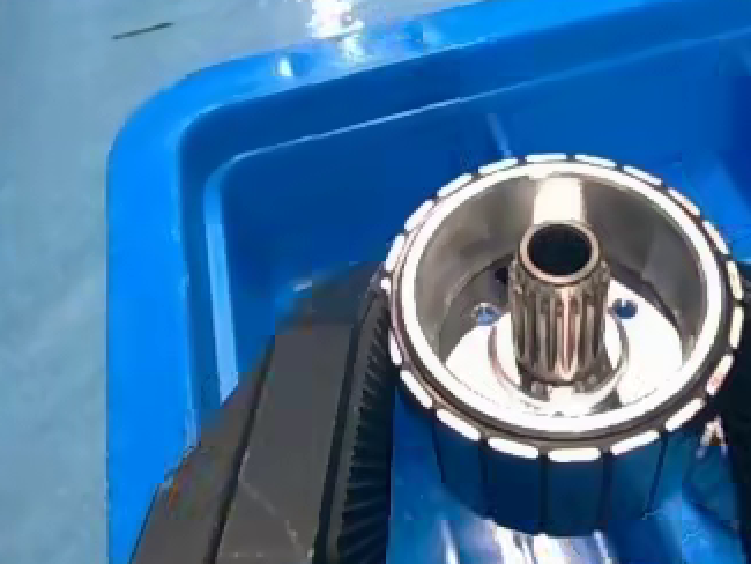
[request] Quick one: is the metal roller under 7.5 cm wide? (yes/no)
[reply] yes
[request] Depth reading at the metal roller (centimeters)?
[reply] approximately 8.6 cm
